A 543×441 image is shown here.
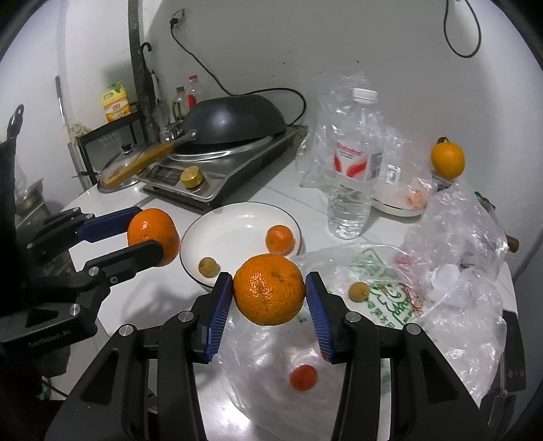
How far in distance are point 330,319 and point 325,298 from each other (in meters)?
0.01

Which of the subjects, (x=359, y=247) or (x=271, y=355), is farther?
(x=359, y=247)

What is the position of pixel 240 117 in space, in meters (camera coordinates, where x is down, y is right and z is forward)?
(-0.242, -0.067, 0.443)

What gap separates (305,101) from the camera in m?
0.56

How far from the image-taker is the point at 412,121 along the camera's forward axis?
0.42m

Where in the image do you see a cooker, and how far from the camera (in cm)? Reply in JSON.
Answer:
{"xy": [217, 169], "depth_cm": 37.2}

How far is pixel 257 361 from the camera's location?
0.605 ft

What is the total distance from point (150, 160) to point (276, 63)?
47.6 cm

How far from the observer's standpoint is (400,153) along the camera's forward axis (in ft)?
1.00

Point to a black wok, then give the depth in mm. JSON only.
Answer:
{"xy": [235, 117], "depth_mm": 440}

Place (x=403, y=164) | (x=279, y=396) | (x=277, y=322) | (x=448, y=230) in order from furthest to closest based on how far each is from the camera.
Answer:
(x=403, y=164) > (x=448, y=230) > (x=279, y=396) > (x=277, y=322)

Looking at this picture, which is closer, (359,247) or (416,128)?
(359,247)

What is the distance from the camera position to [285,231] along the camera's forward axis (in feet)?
0.92

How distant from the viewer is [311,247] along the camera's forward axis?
31.5 centimetres

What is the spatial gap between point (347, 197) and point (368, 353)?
0.25 m

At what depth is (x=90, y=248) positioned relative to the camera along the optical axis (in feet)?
1.09

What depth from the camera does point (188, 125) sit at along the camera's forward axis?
459 mm

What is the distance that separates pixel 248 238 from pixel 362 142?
219 mm

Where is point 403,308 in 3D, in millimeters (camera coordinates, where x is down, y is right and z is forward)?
(113, 175, 214)
